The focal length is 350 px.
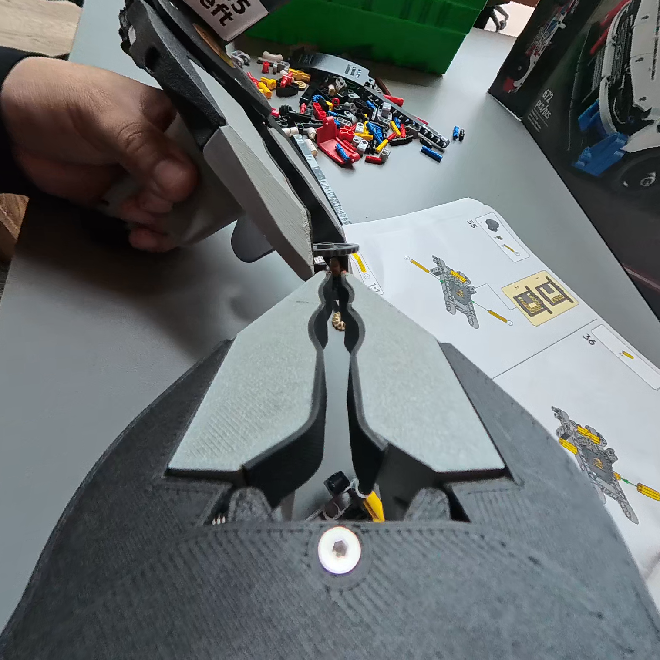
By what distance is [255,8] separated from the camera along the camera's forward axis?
0.177 meters

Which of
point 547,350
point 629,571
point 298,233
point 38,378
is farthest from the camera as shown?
point 547,350

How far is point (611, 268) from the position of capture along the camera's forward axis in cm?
32.3

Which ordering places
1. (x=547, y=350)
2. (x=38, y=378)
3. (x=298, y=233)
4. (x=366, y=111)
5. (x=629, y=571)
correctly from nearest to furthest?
(x=629, y=571)
(x=298, y=233)
(x=38, y=378)
(x=547, y=350)
(x=366, y=111)

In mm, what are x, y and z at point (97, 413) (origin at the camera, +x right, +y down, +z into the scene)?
(-112, 39, 175)

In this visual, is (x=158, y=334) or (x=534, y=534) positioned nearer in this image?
(x=534, y=534)

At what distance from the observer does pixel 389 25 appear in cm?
39.1

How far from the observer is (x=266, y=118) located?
192 millimetres

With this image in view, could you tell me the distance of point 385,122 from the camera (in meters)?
0.351

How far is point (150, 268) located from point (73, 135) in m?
0.078

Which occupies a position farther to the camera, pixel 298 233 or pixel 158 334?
pixel 158 334

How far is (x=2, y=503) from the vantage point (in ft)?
0.500

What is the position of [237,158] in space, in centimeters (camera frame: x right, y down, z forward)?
(-3.5, -6.5, 12.8)

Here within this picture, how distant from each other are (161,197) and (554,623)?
0.591 feet

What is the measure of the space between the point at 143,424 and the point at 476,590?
0.065 meters

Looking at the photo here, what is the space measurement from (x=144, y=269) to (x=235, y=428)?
18.2cm

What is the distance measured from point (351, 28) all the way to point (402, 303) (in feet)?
1.219

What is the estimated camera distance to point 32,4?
1.582 meters

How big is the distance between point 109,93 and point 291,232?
0.114 metres

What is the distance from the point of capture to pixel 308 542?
53mm

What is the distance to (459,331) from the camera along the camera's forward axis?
243mm

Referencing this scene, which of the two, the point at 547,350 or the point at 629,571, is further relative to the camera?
the point at 547,350

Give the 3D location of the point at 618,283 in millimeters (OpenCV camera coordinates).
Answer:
(267, -45, 316)
